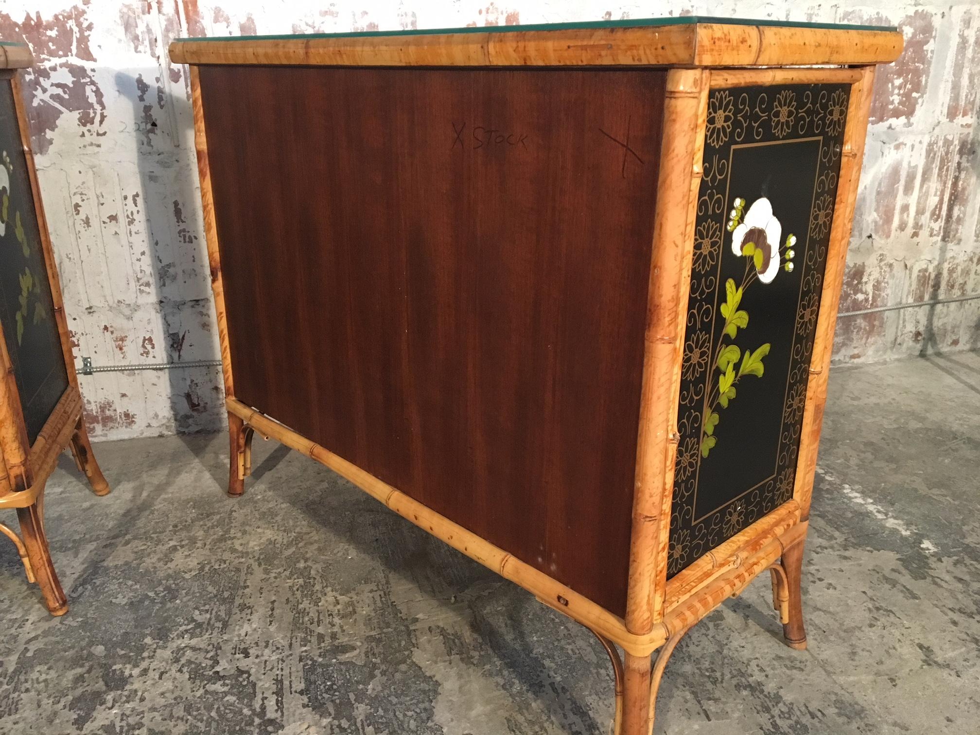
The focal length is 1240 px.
- camera depth of the black painted side panel at 751,304 (feet): 4.6
- the cabinet foot at 40,556 depth (from camera) (feet): 5.7
- Euclidean the cabinet foot at 40,556–the black painted side panel at 751,304 (feet): 3.4
- less depth (point 963,445 vs point 613,223): point 613,223
- point 690,401 observed depth (feet): 4.5
